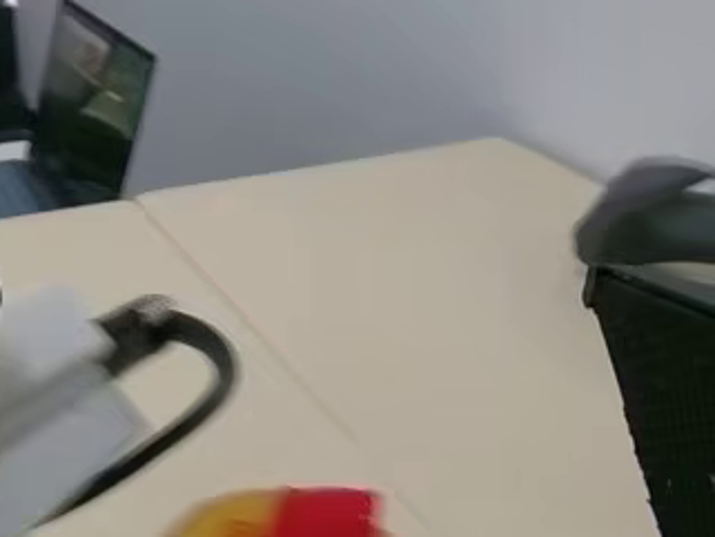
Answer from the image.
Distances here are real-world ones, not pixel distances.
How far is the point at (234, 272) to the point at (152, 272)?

~56 mm

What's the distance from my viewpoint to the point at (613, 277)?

~105 mm

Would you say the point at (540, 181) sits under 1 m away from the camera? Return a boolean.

true

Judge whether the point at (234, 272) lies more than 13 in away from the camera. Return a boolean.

true

